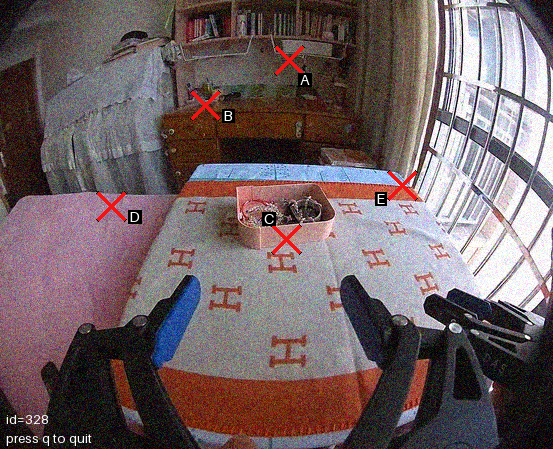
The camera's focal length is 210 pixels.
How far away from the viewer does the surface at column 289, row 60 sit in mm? 1264 mm
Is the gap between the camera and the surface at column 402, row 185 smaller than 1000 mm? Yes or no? Yes
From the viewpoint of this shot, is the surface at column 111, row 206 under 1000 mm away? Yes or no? Yes
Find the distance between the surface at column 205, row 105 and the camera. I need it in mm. 1171 mm
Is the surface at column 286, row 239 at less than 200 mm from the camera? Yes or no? No
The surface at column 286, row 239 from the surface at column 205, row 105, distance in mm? 1183 mm
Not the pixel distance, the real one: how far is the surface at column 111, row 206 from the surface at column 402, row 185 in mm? 1033 mm
